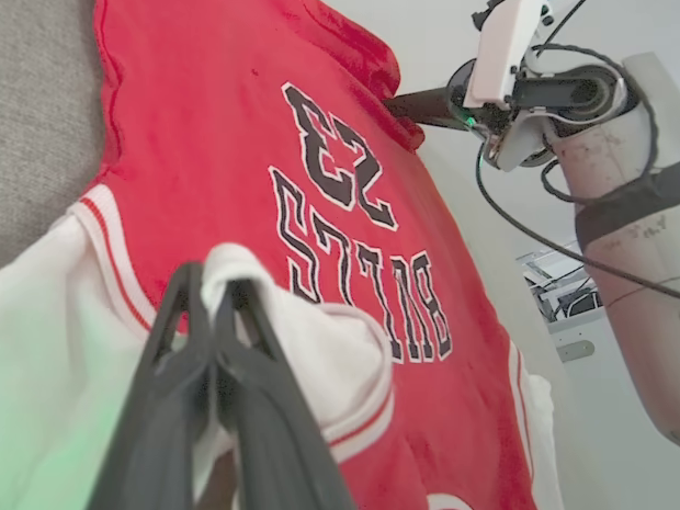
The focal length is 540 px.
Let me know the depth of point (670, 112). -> 0.355 meters
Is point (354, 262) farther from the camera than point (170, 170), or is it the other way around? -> point (354, 262)
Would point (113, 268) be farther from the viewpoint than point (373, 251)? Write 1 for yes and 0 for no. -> 0
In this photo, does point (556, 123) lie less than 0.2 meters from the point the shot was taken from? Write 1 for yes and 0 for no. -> 0
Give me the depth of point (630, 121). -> 0.361 meters
